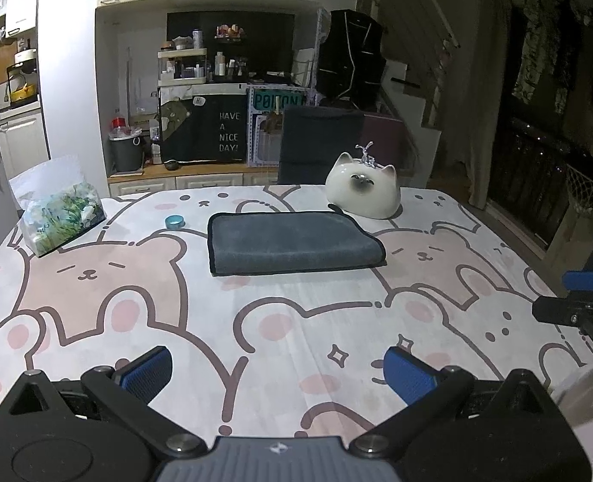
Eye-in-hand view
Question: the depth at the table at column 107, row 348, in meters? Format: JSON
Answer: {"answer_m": 0.345}

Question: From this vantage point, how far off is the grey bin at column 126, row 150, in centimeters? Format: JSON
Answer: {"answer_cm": 199.0}

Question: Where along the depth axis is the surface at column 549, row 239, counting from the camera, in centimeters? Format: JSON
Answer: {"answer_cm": 223.7}

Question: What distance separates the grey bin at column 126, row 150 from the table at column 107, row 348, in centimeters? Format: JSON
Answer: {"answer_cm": 205.9}

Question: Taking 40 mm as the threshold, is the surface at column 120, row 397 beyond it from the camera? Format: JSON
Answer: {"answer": true}

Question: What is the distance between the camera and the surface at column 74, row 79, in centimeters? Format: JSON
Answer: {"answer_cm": 152.5}

